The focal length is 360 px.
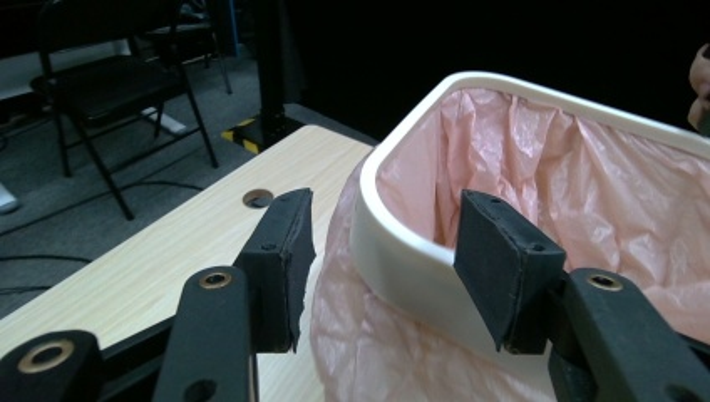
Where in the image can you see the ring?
[402,252]

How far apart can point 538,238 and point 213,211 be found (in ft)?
1.794

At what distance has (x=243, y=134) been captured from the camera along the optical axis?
1825 mm

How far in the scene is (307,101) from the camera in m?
1.786

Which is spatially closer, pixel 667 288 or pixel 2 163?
pixel 667 288

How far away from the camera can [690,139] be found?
7.88 inches

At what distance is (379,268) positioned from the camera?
13.2 cm

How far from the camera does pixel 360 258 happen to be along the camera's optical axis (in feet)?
0.460

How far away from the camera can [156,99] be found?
1.309 m

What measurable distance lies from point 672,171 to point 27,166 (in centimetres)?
211.4

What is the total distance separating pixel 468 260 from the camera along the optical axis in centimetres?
9.2

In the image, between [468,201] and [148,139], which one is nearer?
[468,201]

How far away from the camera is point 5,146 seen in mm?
1666

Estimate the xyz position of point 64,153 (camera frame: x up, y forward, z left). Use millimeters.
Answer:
(188, 1413, 1139)

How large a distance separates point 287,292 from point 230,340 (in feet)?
0.074

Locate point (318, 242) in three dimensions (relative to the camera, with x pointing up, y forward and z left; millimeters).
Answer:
(-59, 528, 52)

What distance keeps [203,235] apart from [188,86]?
1.118 m

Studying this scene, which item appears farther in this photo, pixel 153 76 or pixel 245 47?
pixel 245 47
